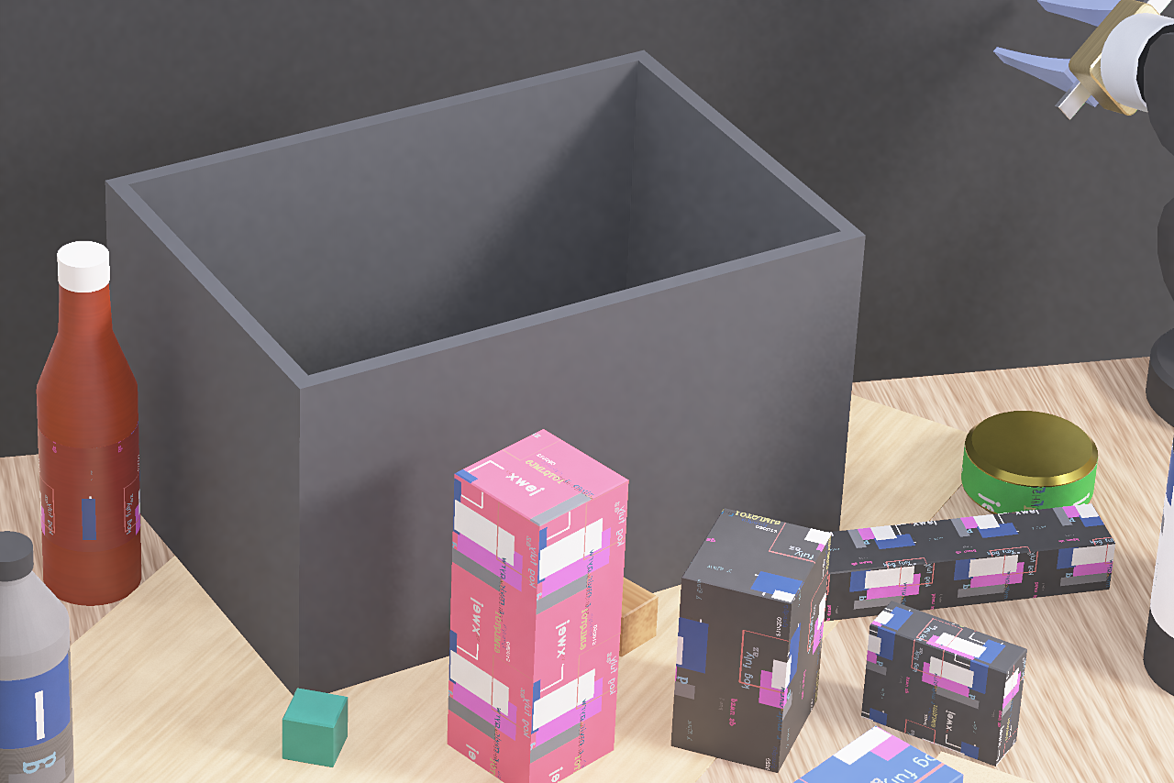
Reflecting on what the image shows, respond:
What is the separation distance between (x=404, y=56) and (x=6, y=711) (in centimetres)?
72.9

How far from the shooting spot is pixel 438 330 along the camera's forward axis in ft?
8.957

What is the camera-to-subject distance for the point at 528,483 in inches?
92.22

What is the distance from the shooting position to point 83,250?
2.459 meters

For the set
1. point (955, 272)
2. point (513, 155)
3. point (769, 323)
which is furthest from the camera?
point (955, 272)

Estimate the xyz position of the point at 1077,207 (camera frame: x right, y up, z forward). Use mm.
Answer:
(361, 135, 3099)

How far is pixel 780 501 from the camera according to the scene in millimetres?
2606

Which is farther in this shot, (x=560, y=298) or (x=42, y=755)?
(x=560, y=298)

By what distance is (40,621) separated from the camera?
232.3 centimetres

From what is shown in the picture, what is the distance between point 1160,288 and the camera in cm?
315.6

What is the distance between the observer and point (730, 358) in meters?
2.523

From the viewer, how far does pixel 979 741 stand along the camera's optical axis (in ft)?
8.052

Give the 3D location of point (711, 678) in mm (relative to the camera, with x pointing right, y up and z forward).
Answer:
(72, -165, 2423)

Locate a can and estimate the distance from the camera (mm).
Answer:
[1028, 463], 2663 mm

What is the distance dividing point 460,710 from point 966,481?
0.424m

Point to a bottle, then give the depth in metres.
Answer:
(88, 443), 2.491 metres

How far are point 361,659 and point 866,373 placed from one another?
2.470 ft

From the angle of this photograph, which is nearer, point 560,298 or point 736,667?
point 736,667

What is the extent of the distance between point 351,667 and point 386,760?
0.247 ft
